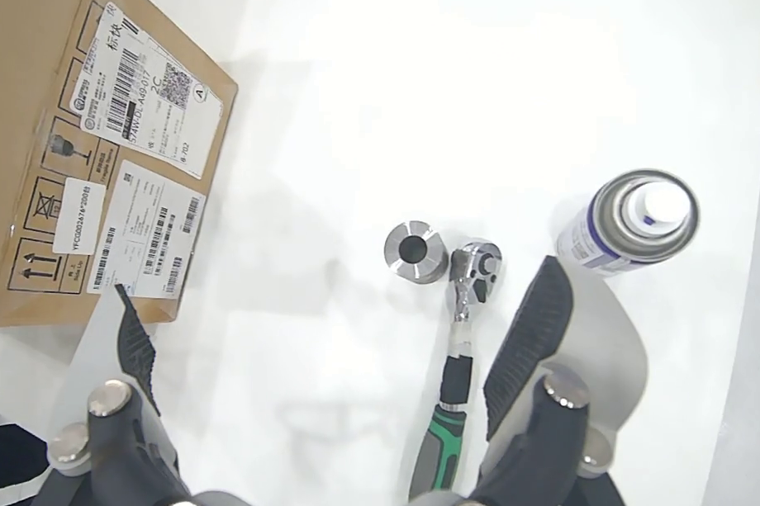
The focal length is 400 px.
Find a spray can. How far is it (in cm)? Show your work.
Position in the image: (643, 217)
Edge pixels: (613, 179), (638, 268)
Size in the image = √((638 − 613)² + (268 − 179)²) = 92 px
Physical size ≈ 4.2 cm
Distance from the camera = focal length × physical size ÷ size in the image = 400 × 4.2 ÷ 92 = 18.3 cm
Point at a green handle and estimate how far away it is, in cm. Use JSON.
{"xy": [441, 447], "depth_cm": 25.7}
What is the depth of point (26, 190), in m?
0.223
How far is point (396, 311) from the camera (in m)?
0.303
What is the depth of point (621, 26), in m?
0.274
